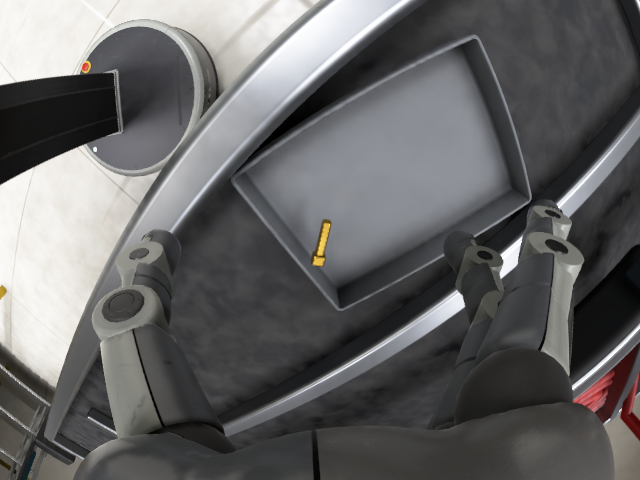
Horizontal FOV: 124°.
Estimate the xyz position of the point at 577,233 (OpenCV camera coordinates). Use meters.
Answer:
(0.474, -0.012, 0.400)

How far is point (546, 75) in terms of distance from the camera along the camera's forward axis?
0.891 ft

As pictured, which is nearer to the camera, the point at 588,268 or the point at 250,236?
the point at 250,236

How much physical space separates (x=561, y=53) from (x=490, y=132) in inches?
7.18

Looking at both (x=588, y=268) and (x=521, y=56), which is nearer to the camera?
(x=521, y=56)

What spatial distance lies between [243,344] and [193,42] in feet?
3.24

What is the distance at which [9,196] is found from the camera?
3.782ft

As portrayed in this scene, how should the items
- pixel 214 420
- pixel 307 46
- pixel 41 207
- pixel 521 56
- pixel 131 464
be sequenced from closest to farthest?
pixel 131 464 < pixel 214 420 < pixel 307 46 < pixel 521 56 < pixel 41 207

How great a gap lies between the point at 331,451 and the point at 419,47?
352mm

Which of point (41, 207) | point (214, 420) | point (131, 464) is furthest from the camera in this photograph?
point (41, 207)

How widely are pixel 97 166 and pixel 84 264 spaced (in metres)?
0.69

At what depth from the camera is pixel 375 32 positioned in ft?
0.68

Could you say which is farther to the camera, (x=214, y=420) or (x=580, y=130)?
(x=580, y=130)

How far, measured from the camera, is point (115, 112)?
2.639 ft

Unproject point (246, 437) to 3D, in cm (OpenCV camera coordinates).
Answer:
(-20.2, 54.3, 67.2)

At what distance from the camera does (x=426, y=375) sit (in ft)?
1.81

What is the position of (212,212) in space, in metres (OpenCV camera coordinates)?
(-0.134, -0.034, 0.351)

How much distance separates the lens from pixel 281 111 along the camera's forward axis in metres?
0.24

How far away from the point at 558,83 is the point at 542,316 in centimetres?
43.2

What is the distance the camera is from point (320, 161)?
1.063 feet

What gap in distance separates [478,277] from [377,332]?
0.34 metres

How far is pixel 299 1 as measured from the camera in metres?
0.90

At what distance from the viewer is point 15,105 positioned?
0.36 metres
